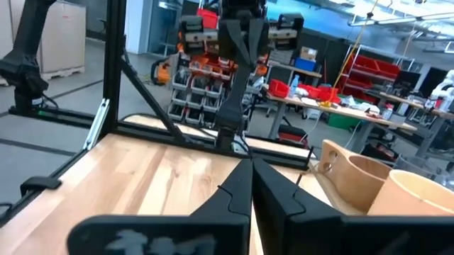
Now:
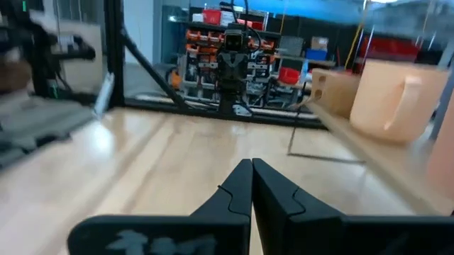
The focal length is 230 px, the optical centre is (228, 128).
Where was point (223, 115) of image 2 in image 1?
[221, 150]
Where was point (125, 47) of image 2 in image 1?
[122, 71]
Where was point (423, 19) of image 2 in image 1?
[404, 40]
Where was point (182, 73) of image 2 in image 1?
[171, 73]
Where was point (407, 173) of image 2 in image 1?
out of view
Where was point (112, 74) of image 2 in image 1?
[108, 101]
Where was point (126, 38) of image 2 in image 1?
[126, 65]
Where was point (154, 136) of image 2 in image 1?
[153, 181]
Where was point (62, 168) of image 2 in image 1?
[55, 236]
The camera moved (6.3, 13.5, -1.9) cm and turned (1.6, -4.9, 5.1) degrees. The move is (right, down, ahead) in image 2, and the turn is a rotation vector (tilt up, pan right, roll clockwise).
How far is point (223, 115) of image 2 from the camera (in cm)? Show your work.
Match in image 1: (221, 150)
Lens distortion: small
With the camera's turn undone = (221, 150) rotated by (-1.6, 4.9, -5.1) degrees = (243, 156)
Shift in y = 156 - 115 = 41 px
Pixels from centre = 156 - 128 = 28 px
Depth = (focal length * move down - pixels from centre * move ahead) / shift = (230 * 13.5 - 28 * (-1.9)) / 41 = (3105 - (-53.2)) / 41 = 3158.2 / 41 = 77.0 cm
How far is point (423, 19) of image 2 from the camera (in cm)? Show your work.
Match in image 1: (404, 40)
Lens distortion: small
With the camera's turn undone = (404, 40) rotated by (-1.6, 4.9, -5.1) degrees = (426, 24)
Shift in y = 24 - 19 = 5 px, too small to triangulate
Depth ~ 434.3 cm
